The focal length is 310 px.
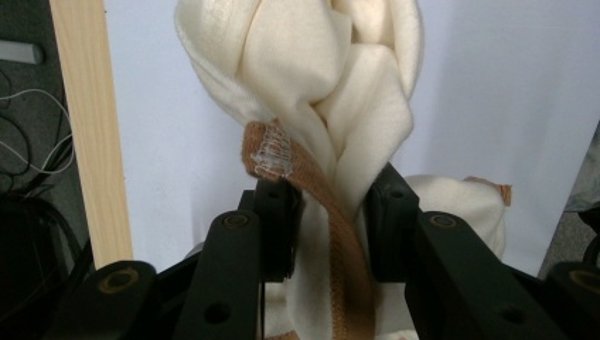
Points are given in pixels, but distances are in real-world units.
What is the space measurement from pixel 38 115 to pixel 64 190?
1.022ft

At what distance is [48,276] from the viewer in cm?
127.4

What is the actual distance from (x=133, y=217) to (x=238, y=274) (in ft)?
1.40

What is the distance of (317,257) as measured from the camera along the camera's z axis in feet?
0.29

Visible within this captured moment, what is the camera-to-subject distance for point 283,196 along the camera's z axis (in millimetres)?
84

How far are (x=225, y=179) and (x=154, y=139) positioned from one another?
101mm

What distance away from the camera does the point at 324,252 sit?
8.7cm

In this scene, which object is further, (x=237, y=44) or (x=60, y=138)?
(x=60, y=138)

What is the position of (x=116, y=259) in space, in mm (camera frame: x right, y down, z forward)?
(-289, 141, 480)

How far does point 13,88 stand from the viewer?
1169 mm

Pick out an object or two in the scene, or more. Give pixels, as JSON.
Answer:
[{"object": "tan hem band", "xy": [326, 213]}]

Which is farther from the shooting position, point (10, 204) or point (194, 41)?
point (10, 204)

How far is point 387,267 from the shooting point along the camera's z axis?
8.4 centimetres

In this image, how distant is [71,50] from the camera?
1.257 ft

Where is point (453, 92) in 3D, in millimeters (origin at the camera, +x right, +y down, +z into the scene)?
(143, -72, 285)

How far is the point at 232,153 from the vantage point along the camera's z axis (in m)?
0.36

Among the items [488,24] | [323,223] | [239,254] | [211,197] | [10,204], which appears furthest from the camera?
[10,204]

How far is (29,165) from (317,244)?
164.1cm
